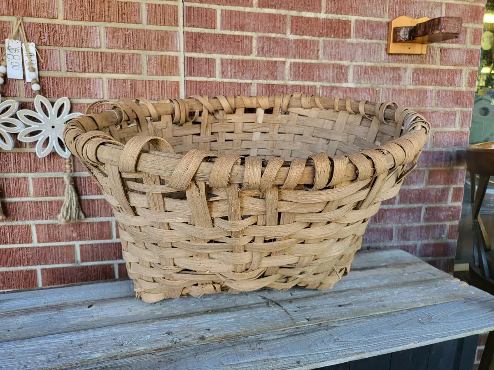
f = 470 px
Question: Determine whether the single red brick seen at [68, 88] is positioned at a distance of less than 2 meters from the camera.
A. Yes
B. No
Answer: A. Yes

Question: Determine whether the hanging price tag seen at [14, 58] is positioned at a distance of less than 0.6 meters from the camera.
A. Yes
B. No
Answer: B. No

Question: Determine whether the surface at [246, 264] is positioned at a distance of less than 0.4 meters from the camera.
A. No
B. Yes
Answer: A. No

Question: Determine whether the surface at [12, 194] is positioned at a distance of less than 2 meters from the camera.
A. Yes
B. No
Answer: A. Yes

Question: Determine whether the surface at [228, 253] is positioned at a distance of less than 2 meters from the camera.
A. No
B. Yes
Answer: B. Yes

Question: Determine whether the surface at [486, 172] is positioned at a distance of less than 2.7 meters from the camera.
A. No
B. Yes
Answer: B. Yes

